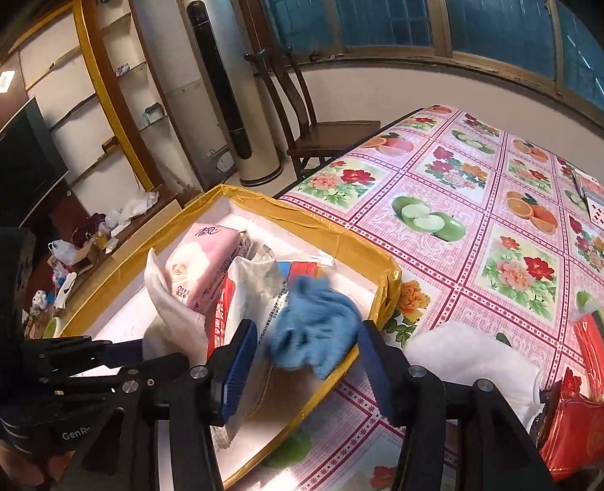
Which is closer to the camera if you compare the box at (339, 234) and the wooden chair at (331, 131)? the box
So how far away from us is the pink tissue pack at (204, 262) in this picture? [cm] 17.5 cm
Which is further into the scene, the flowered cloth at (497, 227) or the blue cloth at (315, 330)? the flowered cloth
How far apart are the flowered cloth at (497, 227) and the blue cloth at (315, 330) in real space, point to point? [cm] 23.9 cm
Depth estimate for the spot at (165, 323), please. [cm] 15.4 cm
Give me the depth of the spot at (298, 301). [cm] 14.1 cm
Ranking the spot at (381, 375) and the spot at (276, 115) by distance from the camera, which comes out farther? the spot at (276, 115)
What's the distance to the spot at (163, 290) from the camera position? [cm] 16.2 cm
